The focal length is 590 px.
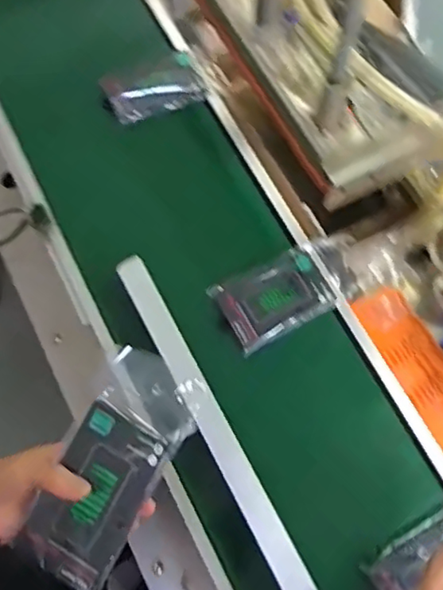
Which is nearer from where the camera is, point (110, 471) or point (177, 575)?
point (110, 471)

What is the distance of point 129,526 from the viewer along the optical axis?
18.81 inches

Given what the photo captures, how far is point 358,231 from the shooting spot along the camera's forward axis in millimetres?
852

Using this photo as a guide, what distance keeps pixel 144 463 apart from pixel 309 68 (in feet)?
1.451

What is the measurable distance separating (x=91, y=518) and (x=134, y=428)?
77mm

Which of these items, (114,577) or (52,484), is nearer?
(52,484)

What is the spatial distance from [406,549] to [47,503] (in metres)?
0.380

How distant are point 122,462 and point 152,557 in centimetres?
27.8

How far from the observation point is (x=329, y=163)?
1.896 ft

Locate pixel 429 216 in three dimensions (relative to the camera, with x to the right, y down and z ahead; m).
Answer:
(0.287, -0.108, 0.800)

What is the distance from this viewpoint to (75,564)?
471 mm

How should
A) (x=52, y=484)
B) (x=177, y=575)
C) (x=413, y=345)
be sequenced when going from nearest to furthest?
(x=52, y=484) → (x=177, y=575) → (x=413, y=345)

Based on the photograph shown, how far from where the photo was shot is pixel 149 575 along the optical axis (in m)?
0.696

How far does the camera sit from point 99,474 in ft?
1.592

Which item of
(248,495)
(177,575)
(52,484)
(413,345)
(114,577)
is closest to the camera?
(52,484)

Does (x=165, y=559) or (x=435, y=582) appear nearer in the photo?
(x=435, y=582)

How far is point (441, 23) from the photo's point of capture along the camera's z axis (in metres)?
1.755

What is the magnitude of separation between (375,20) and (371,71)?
3.209ft

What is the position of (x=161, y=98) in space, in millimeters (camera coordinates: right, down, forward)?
(-83, -270, 821)

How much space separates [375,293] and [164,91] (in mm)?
404

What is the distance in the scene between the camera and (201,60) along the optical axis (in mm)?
853

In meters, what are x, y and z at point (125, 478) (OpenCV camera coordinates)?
(-0.077, 0.148, 0.481)

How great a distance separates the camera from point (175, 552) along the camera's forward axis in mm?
707
